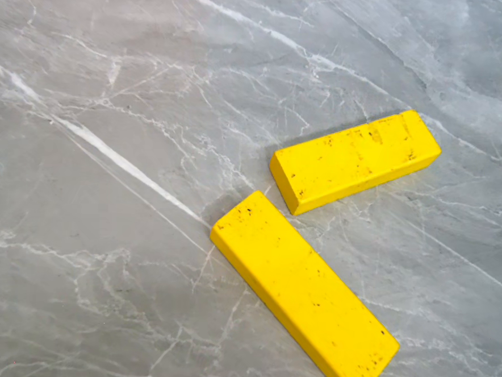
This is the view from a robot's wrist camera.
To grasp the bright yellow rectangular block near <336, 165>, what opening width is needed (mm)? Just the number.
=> 31
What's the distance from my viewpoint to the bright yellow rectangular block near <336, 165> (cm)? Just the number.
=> 19.3
